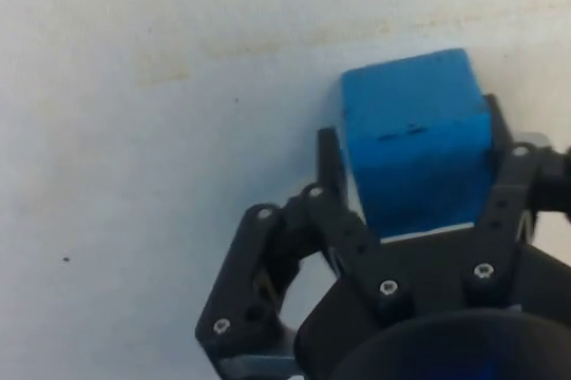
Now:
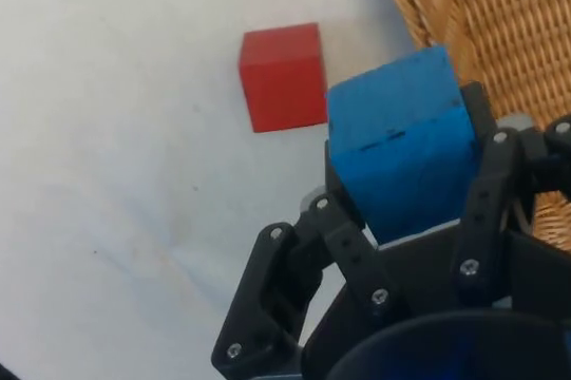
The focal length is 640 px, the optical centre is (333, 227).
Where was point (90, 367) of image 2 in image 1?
out of view
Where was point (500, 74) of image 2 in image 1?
out of view
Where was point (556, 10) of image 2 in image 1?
out of view
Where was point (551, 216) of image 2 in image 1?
out of view
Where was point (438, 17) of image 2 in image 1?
out of view
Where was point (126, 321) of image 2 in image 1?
out of view
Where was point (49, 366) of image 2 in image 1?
out of view
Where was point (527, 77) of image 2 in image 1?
out of view
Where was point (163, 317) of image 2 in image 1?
out of view
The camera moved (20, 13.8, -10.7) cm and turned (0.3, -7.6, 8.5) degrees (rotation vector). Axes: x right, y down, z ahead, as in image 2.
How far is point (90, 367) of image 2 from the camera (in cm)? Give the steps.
Match in image 1: out of view, so can't triangulate
Depth by eye ≈ 63.8 cm
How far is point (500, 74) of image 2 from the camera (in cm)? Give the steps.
Match in image 1: out of view, so can't triangulate
Depth by eye ≈ 43.2 cm
